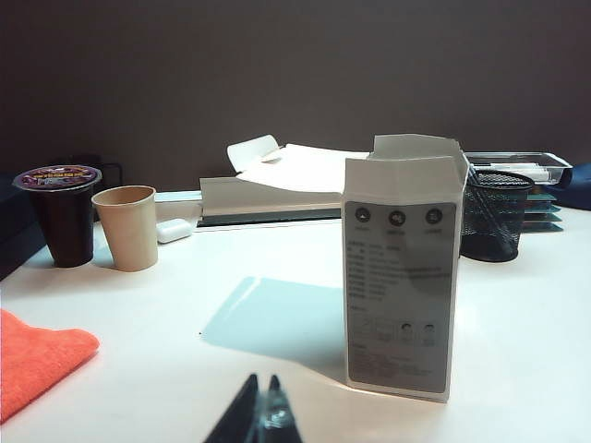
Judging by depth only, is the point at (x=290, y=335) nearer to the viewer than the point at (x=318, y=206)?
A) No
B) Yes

B)

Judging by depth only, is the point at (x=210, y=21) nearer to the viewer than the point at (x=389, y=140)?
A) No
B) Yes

A)

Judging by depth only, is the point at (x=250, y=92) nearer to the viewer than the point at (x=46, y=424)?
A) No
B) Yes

A)

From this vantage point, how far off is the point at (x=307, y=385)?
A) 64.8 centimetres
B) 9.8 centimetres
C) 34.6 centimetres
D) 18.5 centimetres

C)

